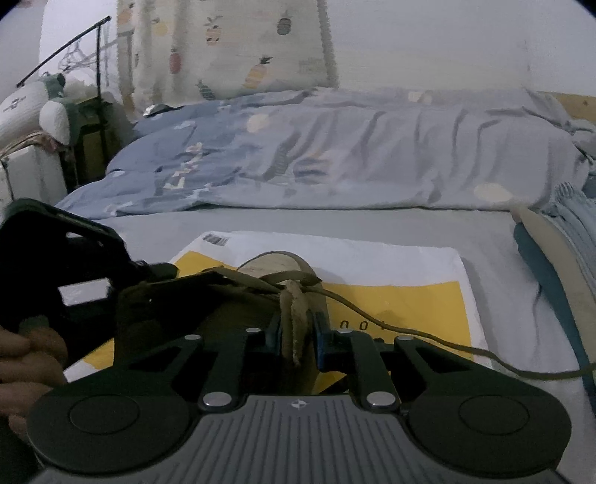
Between the point at [459, 292] and the point at [171, 122], which is nearer the lens? Answer: The point at [459, 292].
Between the point at [468, 213] and the point at [230, 264], which is nearer the lens? Answer: The point at [230, 264].
Between the point at [147, 45] and the point at [291, 201], which is nearer the lens? Answer: The point at [291, 201].
Has the point at [422, 190] got more than 100 cm of space between it and the camera? (yes/no) Answer: No.
